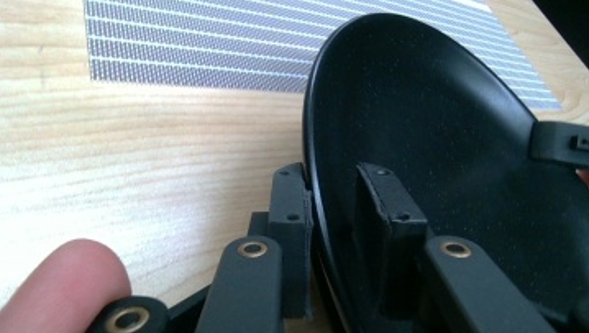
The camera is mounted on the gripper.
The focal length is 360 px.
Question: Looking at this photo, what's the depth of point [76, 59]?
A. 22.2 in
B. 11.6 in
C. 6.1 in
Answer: C

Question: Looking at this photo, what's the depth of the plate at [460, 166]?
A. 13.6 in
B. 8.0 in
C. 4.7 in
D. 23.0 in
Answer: B

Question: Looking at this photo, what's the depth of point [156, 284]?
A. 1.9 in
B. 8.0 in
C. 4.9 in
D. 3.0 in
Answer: C

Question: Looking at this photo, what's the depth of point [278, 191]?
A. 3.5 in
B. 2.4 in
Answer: A

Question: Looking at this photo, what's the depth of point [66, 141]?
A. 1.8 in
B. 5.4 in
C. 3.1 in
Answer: B

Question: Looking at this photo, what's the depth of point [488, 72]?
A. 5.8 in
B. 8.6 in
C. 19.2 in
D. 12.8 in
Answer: B

